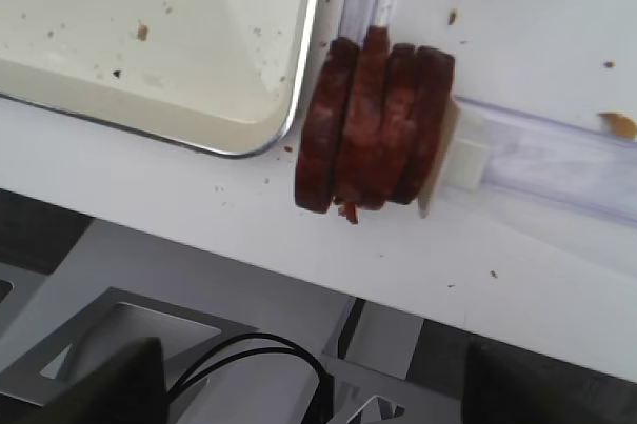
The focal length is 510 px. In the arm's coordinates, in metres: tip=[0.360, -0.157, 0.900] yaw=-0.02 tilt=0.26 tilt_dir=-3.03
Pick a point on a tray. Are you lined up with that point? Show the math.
Tray: at (199, 74)
Spot straight below the gripper: (386, 196)
Error right in the picture ≈ -0.087 m
Error up in the picture ≈ 0.051 m
Picture right, in the arm's axes = (cos(yaw), sin(yaw)) = (cos(-0.02), sin(-0.02)) = (1.000, -0.020)
Picture up, in the arm's axes = (-sin(yaw), cos(yaw)) = (0.020, 1.000)
Move = error right × picture right + error up × picture up = -0.087 × (1.000, -0.020) + 0.051 × (0.020, 1.000) = (-0.086, 0.053) m
Target = tip + move = (0.360, -0.157) + (-0.086, 0.053) = (0.274, -0.104) m
Distance to move = √((-0.086)² + 0.053²) = 0.101 m
Lined up (within 0.02 m)? 0.101 ≥ 0.02, so no
